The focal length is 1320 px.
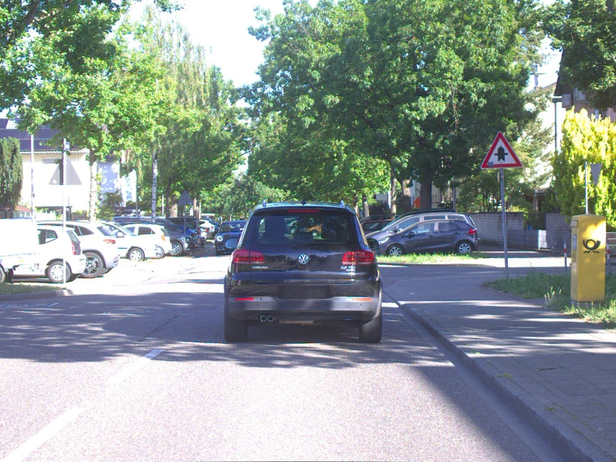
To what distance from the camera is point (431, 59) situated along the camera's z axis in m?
58.2

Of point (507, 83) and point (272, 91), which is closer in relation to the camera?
point (507, 83)

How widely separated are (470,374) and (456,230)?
3688 cm

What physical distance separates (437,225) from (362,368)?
1439 inches

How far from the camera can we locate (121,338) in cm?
1594

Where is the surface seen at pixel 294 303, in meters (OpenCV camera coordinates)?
(-0.14, 0.78, 14.24)

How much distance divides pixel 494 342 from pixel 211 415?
5462mm

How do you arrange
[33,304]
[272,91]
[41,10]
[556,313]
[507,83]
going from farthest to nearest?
[272,91], [507,83], [41,10], [33,304], [556,313]

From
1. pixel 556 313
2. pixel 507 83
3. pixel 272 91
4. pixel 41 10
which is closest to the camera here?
pixel 556 313

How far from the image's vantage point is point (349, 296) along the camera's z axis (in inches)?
564

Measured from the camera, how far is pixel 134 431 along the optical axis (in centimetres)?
895

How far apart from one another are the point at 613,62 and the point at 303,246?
11.3 meters

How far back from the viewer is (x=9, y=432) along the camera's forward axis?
896 cm

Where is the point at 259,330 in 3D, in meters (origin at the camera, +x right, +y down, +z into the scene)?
(-0.55, 1.11, 14.81)

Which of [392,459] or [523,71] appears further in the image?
[523,71]

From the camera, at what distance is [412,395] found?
1092cm

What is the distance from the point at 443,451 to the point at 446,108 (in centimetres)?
4186

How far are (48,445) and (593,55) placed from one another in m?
17.7

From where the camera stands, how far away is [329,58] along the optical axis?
5305cm

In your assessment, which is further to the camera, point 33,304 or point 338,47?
point 338,47

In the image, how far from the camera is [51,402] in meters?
10.3

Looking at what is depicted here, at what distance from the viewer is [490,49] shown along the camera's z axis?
52.7 metres

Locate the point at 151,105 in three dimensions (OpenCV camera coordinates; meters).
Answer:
(-5.42, -4.32, 45.64)
